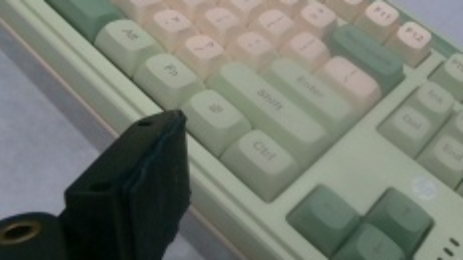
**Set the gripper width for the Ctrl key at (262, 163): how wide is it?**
0.022 metres

